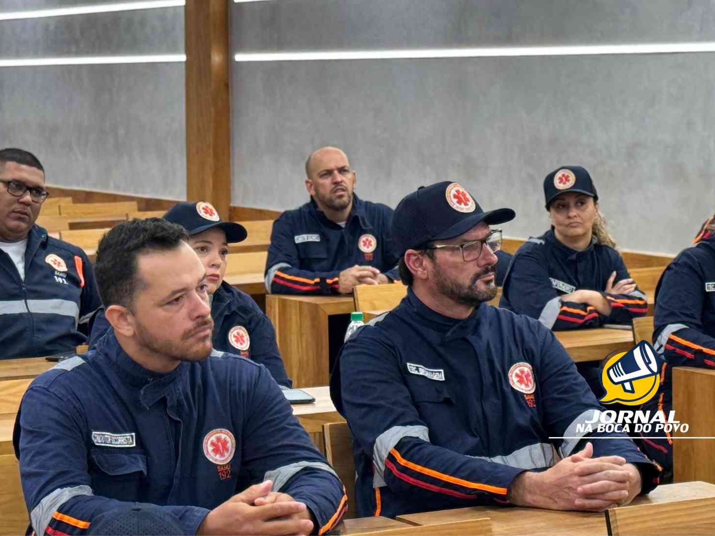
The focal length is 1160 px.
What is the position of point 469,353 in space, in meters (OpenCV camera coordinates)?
(0.26, 0.20, 2.67)

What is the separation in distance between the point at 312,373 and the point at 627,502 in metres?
3.26

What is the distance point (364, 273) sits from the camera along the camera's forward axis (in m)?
5.61

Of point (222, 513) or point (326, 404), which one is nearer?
point (222, 513)

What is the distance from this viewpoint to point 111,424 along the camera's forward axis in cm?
215

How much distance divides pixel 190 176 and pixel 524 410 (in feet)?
26.9

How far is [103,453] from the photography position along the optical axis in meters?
2.13

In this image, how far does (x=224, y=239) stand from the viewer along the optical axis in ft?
11.5

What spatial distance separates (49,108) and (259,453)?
11322 mm

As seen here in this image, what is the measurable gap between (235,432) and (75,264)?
236cm

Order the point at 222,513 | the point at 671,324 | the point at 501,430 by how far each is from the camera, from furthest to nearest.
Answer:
the point at 671,324, the point at 501,430, the point at 222,513

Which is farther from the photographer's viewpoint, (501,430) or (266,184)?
(266,184)

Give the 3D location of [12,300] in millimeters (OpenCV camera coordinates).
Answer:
(-1272, 120, 4319)

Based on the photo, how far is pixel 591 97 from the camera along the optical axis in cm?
695

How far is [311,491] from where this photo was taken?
2185 millimetres

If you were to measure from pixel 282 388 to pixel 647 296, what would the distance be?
2593 millimetres

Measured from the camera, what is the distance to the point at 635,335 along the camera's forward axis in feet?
14.0

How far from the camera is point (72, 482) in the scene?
2060 millimetres

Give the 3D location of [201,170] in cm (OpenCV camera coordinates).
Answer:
(-138, -87, 1036)

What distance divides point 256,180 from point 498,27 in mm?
3178

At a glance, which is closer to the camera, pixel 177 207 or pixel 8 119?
pixel 177 207

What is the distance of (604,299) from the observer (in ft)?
15.7

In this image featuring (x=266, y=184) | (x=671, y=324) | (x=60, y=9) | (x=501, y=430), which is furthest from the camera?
(x=60, y=9)
